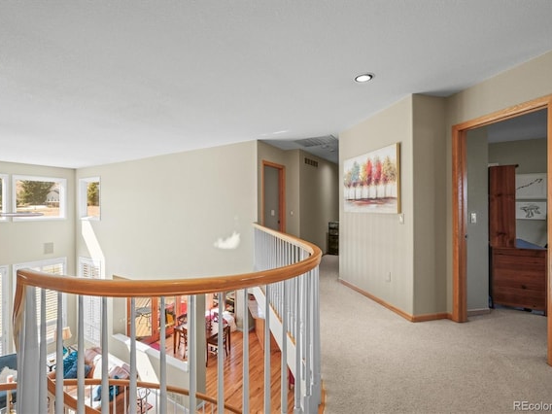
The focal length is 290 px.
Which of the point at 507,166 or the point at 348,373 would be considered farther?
the point at 507,166

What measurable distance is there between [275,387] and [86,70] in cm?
527

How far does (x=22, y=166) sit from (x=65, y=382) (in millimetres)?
6773

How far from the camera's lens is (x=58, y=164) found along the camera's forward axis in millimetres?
7306

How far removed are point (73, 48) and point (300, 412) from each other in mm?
2789

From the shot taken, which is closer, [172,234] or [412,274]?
[412,274]

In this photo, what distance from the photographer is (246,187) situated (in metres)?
5.24

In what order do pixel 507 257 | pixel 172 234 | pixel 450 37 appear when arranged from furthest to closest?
pixel 172 234, pixel 507 257, pixel 450 37

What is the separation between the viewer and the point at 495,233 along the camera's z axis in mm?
3698

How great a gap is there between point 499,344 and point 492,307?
123 centimetres

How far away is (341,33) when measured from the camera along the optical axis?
6.40 feet

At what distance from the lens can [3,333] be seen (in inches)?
257

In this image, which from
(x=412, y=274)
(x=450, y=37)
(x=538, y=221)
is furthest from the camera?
(x=538, y=221)

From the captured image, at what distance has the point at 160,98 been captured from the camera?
3.04 m

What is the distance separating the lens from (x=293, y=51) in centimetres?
216

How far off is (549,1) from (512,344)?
2.55 m

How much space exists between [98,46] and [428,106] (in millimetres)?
3125

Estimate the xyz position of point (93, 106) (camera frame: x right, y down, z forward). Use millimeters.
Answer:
(-2086, -1152, 3190)

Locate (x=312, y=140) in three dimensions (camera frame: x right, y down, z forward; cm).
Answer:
(68, -126, 543)

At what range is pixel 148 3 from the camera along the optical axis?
1597 mm

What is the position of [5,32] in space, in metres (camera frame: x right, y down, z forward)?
(-1.77, -1.14, 1.80)

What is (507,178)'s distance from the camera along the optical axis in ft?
11.9

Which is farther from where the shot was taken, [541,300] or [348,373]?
[541,300]
